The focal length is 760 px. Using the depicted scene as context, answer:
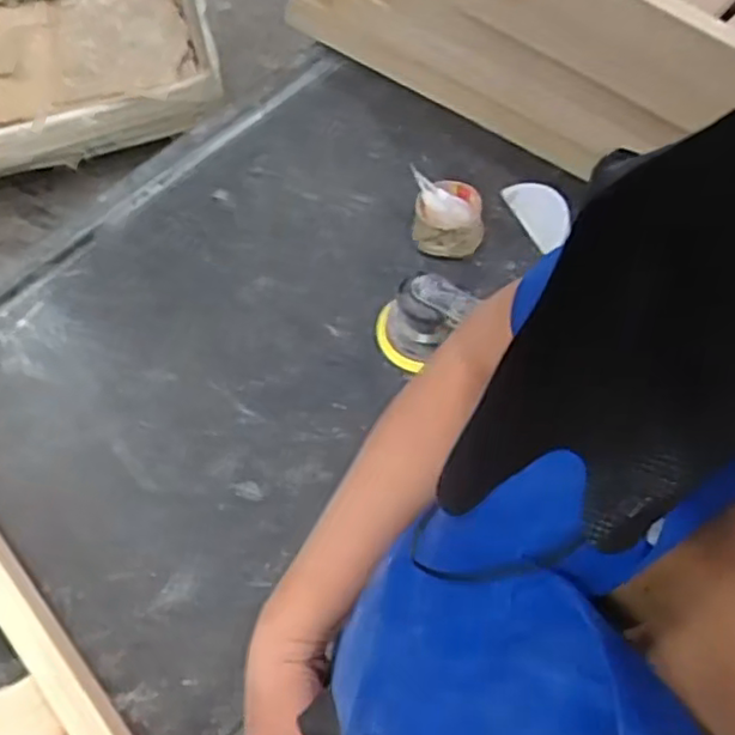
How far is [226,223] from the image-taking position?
41.00 inches

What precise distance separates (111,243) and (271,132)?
0.958 ft

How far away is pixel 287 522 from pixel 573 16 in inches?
25.13

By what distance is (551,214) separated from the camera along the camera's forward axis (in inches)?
39.62

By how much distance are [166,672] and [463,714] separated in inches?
22.10

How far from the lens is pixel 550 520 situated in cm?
29.2

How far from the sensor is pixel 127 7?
2.11 m

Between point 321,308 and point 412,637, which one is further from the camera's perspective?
point 321,308

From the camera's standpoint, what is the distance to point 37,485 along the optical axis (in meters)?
0.85

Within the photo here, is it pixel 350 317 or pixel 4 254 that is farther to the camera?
pixel 4 254

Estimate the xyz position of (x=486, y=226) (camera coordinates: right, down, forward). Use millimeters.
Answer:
(162, -192, 1032)

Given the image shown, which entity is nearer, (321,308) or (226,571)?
(226,571)

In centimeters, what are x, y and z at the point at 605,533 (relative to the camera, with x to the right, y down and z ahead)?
(7.6, 5.3, 24.2)

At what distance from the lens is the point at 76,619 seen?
0.78 metres

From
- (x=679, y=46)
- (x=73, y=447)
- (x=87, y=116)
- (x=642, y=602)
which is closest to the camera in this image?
(x=642, y=602)

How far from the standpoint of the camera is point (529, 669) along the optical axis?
261mm

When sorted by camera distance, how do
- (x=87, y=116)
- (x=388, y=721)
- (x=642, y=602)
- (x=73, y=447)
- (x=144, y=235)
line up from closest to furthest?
(x=642, y=602), (x=388, y=721), (x=73, y=447), (x=144, y=235), (x=87, y=116)

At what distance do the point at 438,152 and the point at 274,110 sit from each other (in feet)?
0.87

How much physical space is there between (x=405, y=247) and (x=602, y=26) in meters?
0.35

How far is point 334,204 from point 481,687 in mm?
848

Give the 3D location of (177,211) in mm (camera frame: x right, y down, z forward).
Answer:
(-264, -217, 1051)

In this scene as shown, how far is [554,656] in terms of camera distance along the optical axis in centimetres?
25.6

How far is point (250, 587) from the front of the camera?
79.2 centimetres
